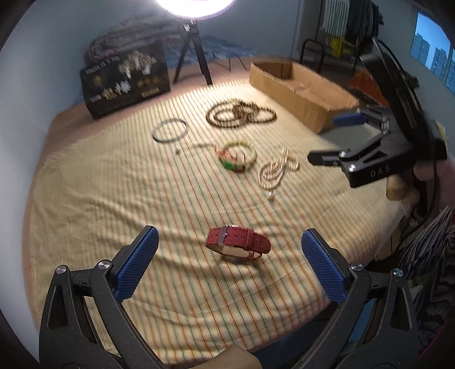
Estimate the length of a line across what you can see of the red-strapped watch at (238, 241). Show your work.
Real size: about 6.3 cm
Edges: (206, 239), (271, 245)
Size in pixels = sqrt((271 - 206)^2 + (245 - 239)^2) = 65 px
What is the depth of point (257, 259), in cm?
18.5
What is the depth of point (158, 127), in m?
0.321
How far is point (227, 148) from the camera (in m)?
0.285
